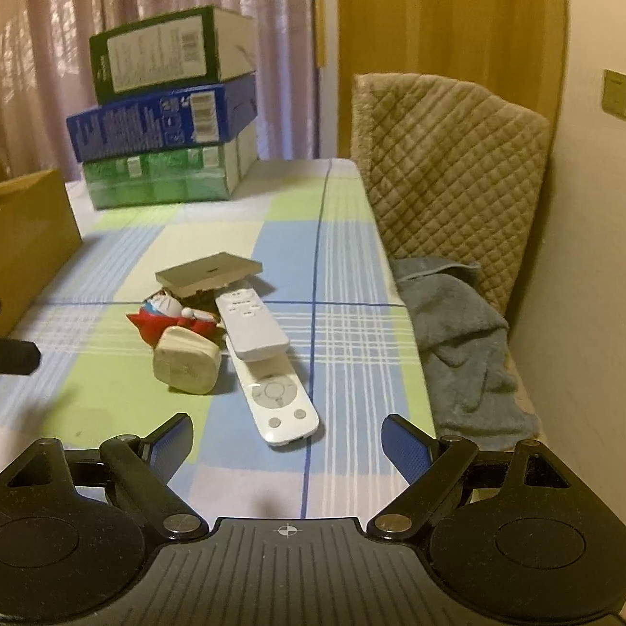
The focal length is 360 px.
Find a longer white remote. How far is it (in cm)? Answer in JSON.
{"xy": [283, 411], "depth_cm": 24.2}
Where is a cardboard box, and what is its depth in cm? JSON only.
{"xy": [206, 44], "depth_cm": 36.1}
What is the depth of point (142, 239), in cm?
46.8
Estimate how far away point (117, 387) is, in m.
0.28
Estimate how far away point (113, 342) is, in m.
0.32
